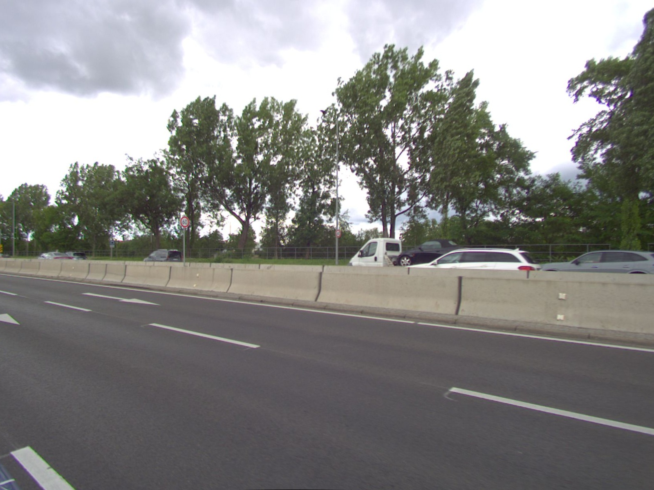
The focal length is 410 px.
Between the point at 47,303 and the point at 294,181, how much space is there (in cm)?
3553

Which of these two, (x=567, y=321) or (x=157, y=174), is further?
(x=157, y=174)

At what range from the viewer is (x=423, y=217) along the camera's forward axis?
1607 inches

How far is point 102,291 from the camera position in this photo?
1442cm

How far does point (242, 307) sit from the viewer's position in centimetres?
1018

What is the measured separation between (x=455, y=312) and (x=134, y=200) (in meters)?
42.2

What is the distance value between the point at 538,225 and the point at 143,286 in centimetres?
2982

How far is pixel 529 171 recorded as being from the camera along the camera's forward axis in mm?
31884

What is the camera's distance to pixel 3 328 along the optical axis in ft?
25.0

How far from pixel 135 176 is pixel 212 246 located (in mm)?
15814

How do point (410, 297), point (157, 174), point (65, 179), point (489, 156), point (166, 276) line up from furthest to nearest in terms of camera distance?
point (65, 179)
point (157, 174)
point (489, 156)
point (166, 276)
point (410, 297)

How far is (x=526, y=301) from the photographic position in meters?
7.57

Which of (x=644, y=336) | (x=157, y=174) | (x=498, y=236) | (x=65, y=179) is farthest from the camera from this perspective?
(x=65, y=179)

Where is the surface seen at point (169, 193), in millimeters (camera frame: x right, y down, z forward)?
(-17734, -5674, 44745)

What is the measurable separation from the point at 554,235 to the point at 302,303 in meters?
27.1

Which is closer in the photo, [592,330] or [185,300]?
[592,330]

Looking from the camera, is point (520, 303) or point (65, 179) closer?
point (520, 303)

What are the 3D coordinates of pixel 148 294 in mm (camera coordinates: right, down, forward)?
(-5969, 1591, 13185)

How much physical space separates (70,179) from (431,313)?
3084 inches

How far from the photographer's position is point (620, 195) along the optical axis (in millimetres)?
27496

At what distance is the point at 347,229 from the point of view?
46483 mm

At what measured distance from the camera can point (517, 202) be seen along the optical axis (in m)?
32.7

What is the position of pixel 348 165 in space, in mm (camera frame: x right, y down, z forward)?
(1914, -7003, 37456)
